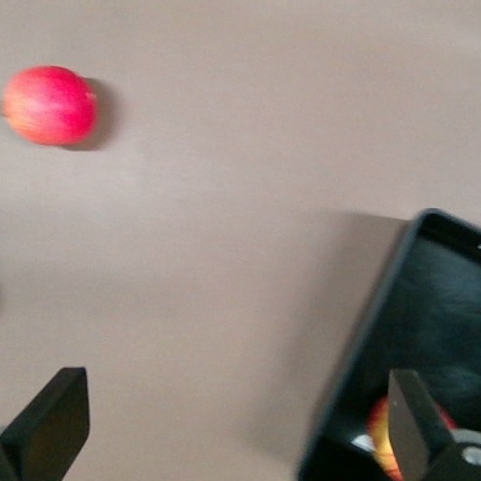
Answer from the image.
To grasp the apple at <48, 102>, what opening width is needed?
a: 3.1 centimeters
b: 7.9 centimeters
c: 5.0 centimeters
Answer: b
